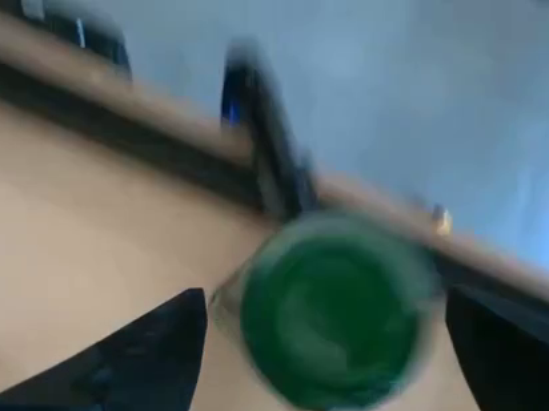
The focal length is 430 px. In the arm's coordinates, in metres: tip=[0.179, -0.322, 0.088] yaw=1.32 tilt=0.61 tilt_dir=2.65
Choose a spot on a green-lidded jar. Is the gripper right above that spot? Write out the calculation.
Green-lidded jar: pixel (331, 315)
Spot straight below the gripper: (324, 312)
Gap right in the image ≈ -0.001 m
Gap up in the image ≈ -0.002 m
Image right, in the arm's axes = (cos(yaw), sin(yaw)) = (cos(1.32), sin(1.32)) = (0.248, 0.969)
Image up, in the arm's axes = (-sin(yaw), cos(yaw)) = (-0.969, 0.248)
Move = gap right * image right + gap up * image up = -0.001 * (0.248, 0.969) + (-0.002) * (-0.969, 0.248) = (0.002, -0.001) m
Target = tip + move = (0.179, -0.322) + (0.002, -0.001) = (0.181, -0.323) m
Length of the move = sqrt(0.002^2 + (-0.001)^2) = 0.002 m
Lined up (within 0.02 m)? 0.002 < 0.02, so yes
